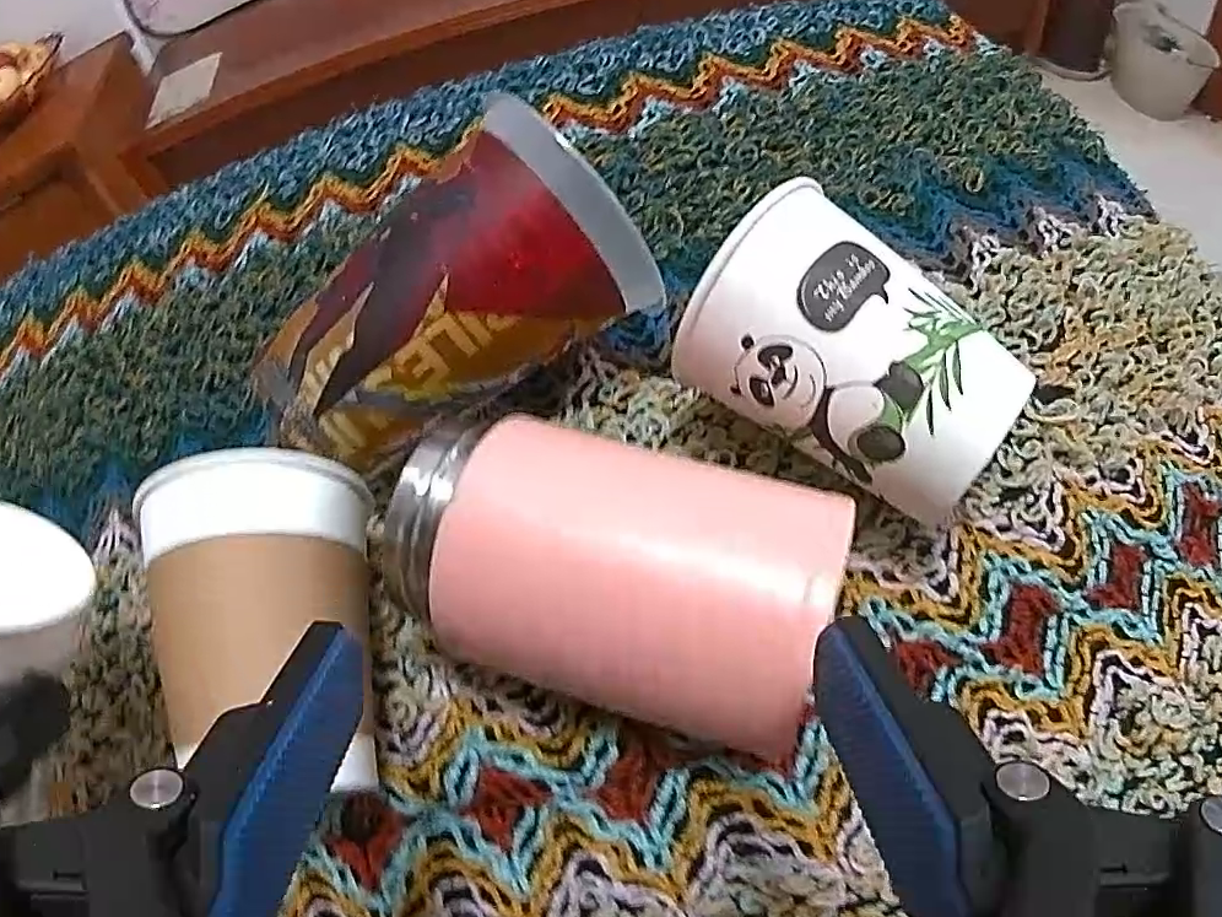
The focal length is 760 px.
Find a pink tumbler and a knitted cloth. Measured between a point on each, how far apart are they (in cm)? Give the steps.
Pink tumbler: at (631, 572), depth: about 15.6 cm
Knitted cloth: at (1134, 609), depth: about 18.3 cm
Gap across the image: about 15.9 cm
Depth gap = 18.3 - 15.6 = 2.7 cm
Distance = sqrt(gap across the image^2 + depth gap^2) = sqrt(15.9^2 + 2.7^2) = 16.1 cm
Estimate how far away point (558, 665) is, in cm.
16.5
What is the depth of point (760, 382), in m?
0.193
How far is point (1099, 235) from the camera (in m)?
0.255
